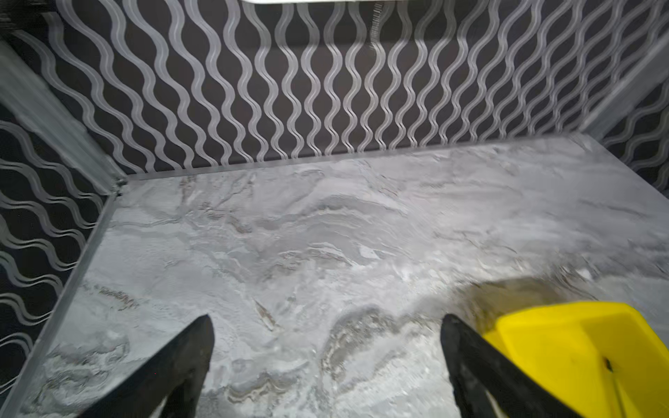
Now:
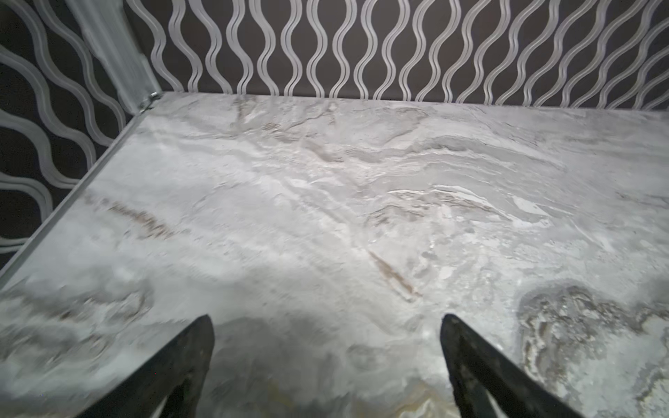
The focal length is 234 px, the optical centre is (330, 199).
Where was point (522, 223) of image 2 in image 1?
[358, 267]
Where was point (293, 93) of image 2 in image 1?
[229, 162]
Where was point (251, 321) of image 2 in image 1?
hidden
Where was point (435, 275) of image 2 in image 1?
[291, 311]
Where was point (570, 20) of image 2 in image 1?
[423, 92]
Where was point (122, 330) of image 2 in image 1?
[115, 367]
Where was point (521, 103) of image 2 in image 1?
[409, 145]
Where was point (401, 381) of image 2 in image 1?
[256, 375]
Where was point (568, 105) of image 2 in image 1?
[447, 141]
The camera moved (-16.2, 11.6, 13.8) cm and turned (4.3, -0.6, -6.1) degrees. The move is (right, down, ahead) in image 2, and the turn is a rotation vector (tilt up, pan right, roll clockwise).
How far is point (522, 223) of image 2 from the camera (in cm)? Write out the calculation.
Same point in image 1: (358, 267)
Lens distortion: small
Without the rotation = (358, 267) rotated by (-4.3, 0.6, 6.1) degrees = (353, 289)
Shift in x = 353 - 522 = -169 px
Pixels from centre = 353 - 330 = 23 px
Depth = (focal length * move right - pixels from centre * move ahead) / shift = (234 * (-16.2) - 23 * 13.8) / (-169) = (-3790.8 - 317.4) / (-169) = -4108.2 / (-169) = 24.3 cm
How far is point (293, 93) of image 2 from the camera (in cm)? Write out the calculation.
Same point in image 1: (229, 162)
Lens distortion: small, but non-square pixels can throw off triangulation
Depth ≈ 43.2 cm
